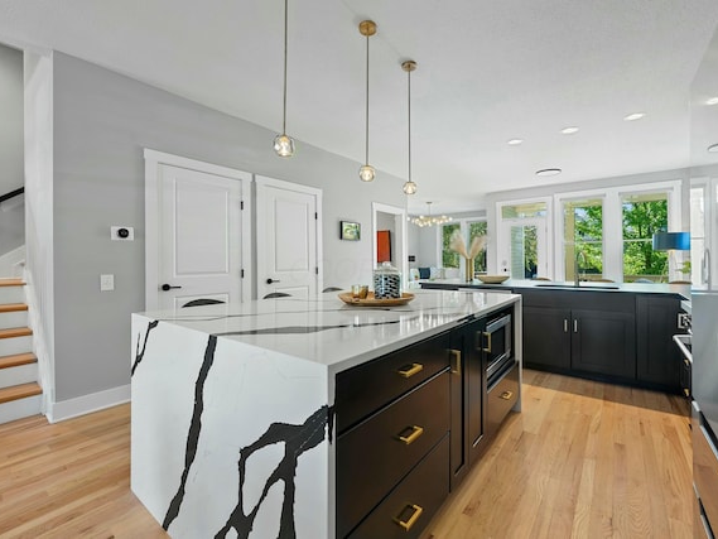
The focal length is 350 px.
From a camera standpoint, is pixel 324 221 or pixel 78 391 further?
pixel 324 221

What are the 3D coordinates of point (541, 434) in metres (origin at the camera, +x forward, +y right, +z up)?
(2.28, 1.20, -1.08)

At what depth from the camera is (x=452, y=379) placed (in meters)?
1.54

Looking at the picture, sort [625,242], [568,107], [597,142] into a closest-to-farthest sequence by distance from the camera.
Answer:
[568,107]
[597,142]
[625,242]

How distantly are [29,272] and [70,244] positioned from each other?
3.11 feet

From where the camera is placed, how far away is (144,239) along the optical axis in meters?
3.04

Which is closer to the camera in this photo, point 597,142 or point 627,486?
point 627,486

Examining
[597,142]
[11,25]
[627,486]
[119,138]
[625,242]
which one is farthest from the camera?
[625,242]

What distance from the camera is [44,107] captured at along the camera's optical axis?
2.71 m

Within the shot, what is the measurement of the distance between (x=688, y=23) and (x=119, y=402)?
486 cm

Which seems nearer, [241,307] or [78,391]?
[241,307]

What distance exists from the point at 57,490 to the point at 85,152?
226 centimetres

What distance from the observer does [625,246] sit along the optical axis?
6278 millimetres

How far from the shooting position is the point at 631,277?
6.31m

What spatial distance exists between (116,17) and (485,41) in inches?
93.7

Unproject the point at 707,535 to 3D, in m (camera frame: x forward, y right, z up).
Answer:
(1.04, 1.05, -0.80)

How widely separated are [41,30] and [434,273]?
902cm

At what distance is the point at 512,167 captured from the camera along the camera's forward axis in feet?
18.2

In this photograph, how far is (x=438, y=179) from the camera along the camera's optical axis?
21.4 feet

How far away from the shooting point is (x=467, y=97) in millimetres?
3255

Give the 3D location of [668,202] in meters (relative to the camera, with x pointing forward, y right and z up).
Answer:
(5.92, 5.32, 1.15)

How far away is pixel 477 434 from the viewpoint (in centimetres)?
182

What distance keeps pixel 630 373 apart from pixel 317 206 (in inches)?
148
